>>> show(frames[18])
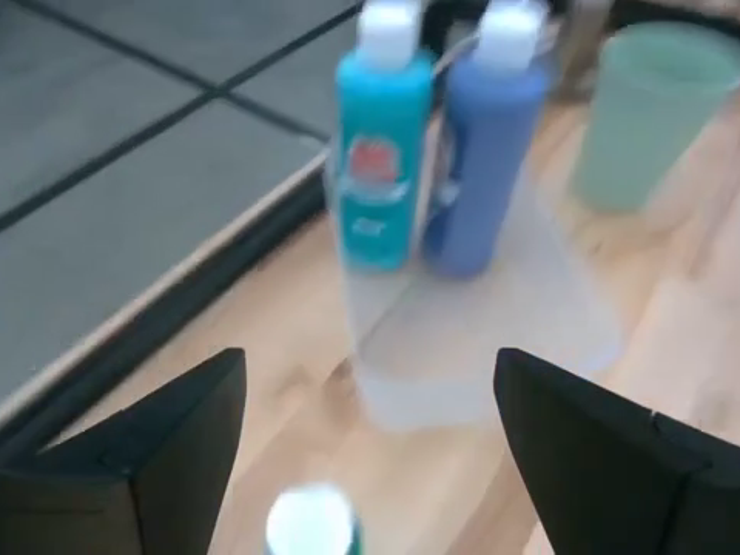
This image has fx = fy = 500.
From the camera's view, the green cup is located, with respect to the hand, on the right.
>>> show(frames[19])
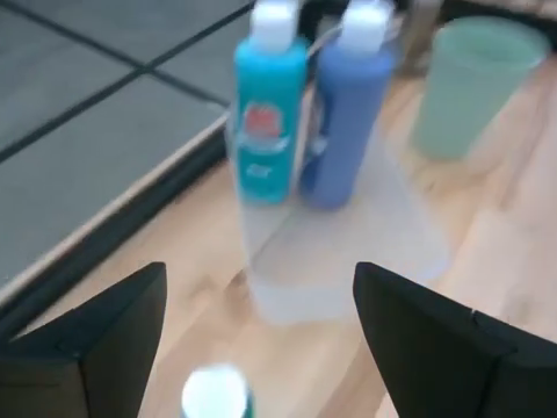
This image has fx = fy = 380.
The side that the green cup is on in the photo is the right.
